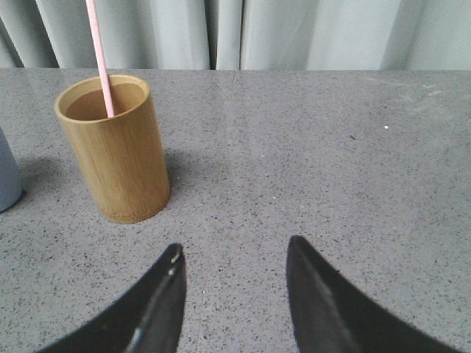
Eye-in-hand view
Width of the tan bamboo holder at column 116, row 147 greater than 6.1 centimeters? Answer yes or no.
Yes
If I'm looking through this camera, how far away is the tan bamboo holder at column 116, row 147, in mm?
307 millimeters
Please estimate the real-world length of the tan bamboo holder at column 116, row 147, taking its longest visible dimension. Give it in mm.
147 millimeters
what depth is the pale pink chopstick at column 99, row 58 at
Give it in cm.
33.9 centimeters
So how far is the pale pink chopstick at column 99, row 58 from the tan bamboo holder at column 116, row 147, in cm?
9.4 centimeters
